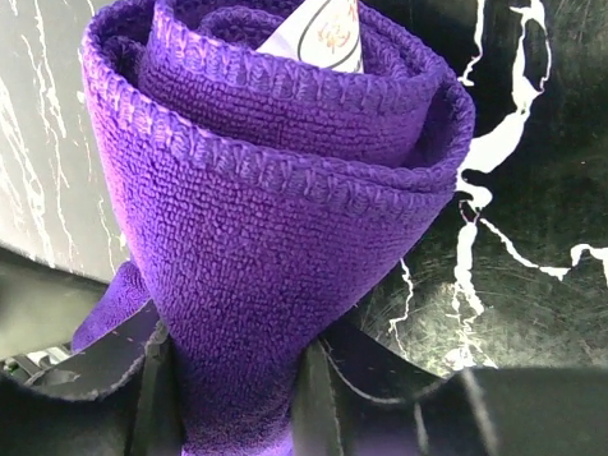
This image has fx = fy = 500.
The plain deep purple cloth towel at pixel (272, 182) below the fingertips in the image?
No.

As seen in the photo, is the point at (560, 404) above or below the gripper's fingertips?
Below.

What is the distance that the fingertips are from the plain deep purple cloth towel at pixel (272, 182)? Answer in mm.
About 85 millimeters.

